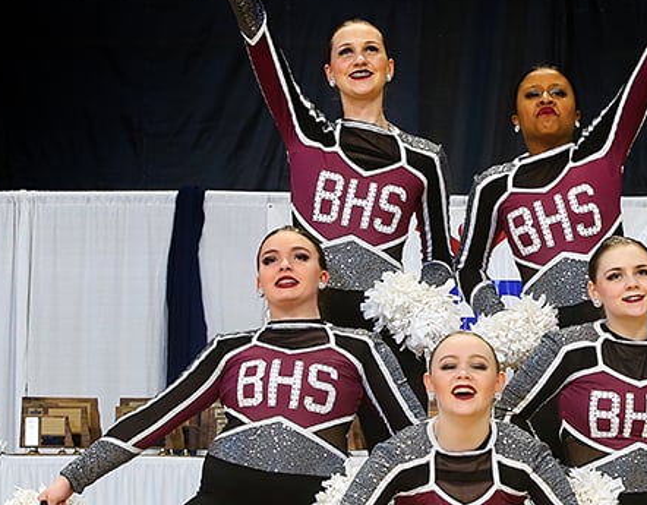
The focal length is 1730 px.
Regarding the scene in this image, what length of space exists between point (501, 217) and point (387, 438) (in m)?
0.78

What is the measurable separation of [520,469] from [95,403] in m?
4.98

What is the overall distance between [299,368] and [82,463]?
611 mm

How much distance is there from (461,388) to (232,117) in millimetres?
6655

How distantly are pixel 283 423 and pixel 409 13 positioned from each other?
6296 millimetres

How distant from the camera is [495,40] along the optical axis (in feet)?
34.0

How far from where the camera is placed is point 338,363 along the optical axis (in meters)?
4.56

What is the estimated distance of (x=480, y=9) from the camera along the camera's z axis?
10409 mm

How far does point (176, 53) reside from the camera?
10.6 meters

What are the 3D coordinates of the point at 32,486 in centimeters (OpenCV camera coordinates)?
(-137, 111, 828)

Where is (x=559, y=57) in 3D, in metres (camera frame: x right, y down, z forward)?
(1.42, -1.17, 10.35)

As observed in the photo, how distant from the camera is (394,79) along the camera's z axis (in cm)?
1057

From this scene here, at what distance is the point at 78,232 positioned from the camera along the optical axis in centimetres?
1023

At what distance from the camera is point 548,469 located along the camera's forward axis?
4.14 m

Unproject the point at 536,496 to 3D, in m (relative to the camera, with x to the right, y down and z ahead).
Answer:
(0.51, 0.59, 4.12)

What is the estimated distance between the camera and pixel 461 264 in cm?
495

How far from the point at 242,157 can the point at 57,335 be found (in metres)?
1.53

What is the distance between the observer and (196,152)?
10572 mm
